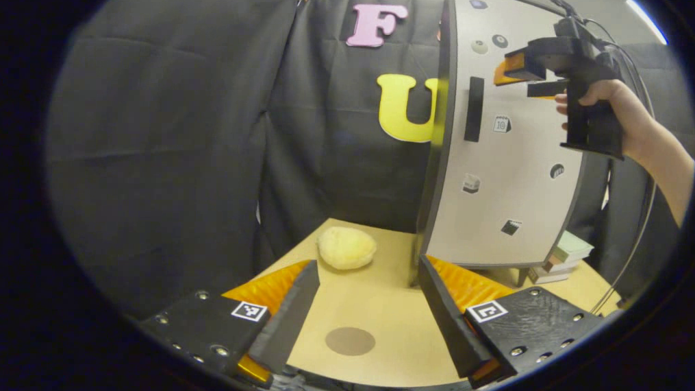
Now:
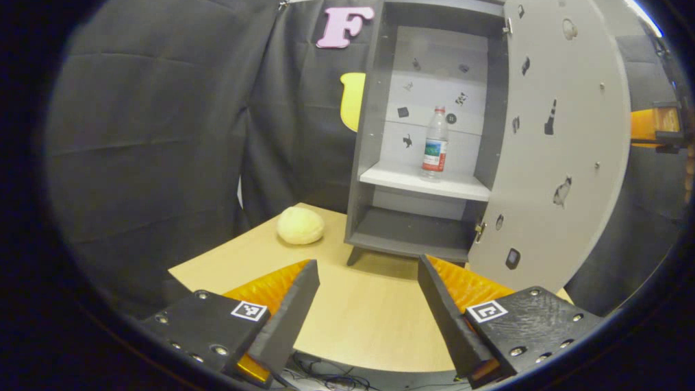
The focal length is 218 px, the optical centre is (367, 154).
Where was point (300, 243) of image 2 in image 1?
[351, 267]
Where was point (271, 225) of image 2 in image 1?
[310, 248]
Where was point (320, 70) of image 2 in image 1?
[352, 71]
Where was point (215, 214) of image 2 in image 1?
[231, 236]
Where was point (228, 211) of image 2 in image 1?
[246, 232]
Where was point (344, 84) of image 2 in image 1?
[382, 86]
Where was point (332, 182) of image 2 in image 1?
[369, 195]
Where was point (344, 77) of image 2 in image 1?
[381, 79]
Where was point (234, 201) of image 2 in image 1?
[253, 220]
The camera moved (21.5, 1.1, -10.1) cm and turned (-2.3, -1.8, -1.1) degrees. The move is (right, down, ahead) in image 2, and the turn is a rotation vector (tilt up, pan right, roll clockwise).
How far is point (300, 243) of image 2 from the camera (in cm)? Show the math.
In image 1: (351, 267)
Lens distortion: too large to triangulate
Estimated depth ≈ 71.8 cm
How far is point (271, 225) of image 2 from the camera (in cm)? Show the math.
In image 1: (310, 248)
Lens distortion: too large to triangulate
Estimated depth ≈ 83.8 cm
